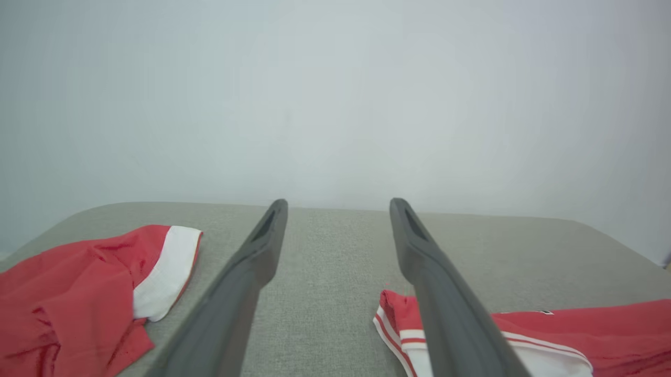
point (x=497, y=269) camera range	14 in
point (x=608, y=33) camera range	22 in
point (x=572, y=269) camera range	15 in
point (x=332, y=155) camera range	24 in
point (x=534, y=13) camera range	21 in
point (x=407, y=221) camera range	4 in
